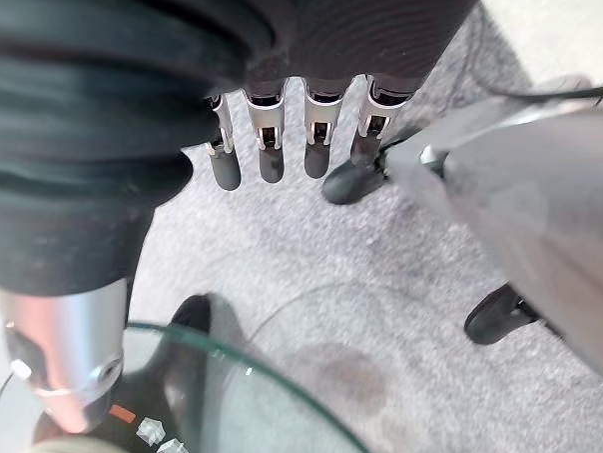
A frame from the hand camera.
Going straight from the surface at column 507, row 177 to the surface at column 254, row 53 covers 15.6 cm.
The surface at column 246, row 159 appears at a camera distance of 61.4 cm.
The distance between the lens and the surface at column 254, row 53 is 6.4 cm.
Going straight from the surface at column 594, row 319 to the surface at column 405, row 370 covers 61.0 cm.
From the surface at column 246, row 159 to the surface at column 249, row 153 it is 1.3 cm.
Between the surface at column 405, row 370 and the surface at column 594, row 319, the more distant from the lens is the surface at column 405, row 370.
